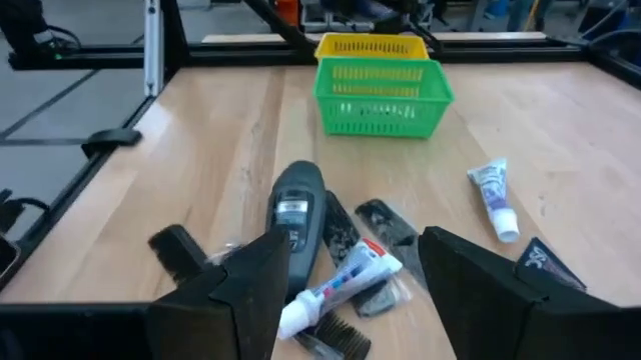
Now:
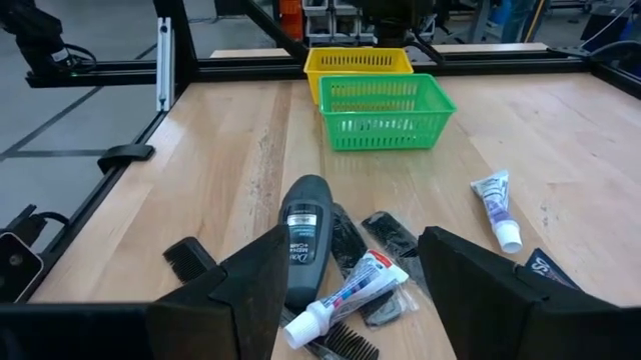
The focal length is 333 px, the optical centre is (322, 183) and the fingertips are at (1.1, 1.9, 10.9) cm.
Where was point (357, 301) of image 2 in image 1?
[349, 290]
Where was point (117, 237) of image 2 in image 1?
[100, 224]
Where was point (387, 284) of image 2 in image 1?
[380, 273]
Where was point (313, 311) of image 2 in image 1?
[303, 301]
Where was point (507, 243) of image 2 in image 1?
[504, 232]
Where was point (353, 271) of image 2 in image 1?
[345, 260]
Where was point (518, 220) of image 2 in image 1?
[515, 208]
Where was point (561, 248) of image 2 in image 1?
[558, 237]
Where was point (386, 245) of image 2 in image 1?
[379, 233]
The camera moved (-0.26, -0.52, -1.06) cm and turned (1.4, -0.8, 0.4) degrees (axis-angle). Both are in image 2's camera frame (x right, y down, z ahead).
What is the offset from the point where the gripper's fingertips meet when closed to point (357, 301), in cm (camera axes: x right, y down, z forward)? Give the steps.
Match in image 1: (349, 290)
Lens distortion: small
With the camera's turn undone = (349, 290) rotated by (-1.4, 0.8, -0.4) degrees = (355, 299)
Disparity in x = 355 - 357 = -2 px, too small to triangulate
Depth by eye ~ 22.4 cm
Right of the camera = (x - centre x) * depth / focal length = (357 - 322) * 22.4 / 333 = 2.4 cm
Down from the camera = (y - centre y) * depth / focal length = (301 - 183) * 22.4 / 333 = 7.9 cm
From the fingertips = (right, down, depth) - fingertips = (2.4, 7.9, 22.4) - (1.1, 1.9, 10.9) = (1.3, 6.0, 11.5) cm
Between the fingers? no
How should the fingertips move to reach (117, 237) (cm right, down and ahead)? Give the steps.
Match in image 1: (100, 224)
Lens distortion: small
With the camera's turn undone = (100, 224) rotated by (-1.4, 0.8, -0.4) degrees = (106, 233)
Disparity in x = 106 - 117 = -11 px
Pixels from centre = 106 - 322 = -216 px
Depth = (focal length * move right - pixels from centre * move ahead) / disparity = (333 * (-0.26) - (-216) * (-1.06)) / (-11) = (-86.58 - 228.96) / (-11) = -315.54 / (-11) = 28.7 cm
Right of the camera ~ -17.9 cm
Down from the camera ~ 4.7 cm
From the fingertips = (right, down, depth) - fingertips = (-17.9, 4.7, 28.7) - (1.1, 1.9, 10.9) = (-19.0, 2.8, 17.8) cm
Between the fingers? no
